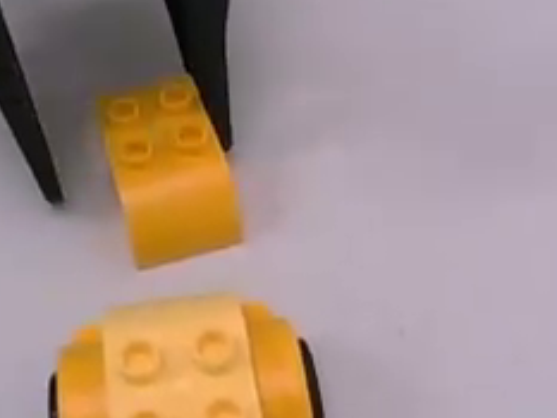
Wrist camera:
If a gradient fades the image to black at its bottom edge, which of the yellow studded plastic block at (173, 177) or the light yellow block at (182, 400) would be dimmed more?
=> The light yellow block
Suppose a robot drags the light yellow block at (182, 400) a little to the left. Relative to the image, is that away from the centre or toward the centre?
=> Away from the centre
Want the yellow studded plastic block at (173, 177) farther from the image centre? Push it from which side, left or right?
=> Right
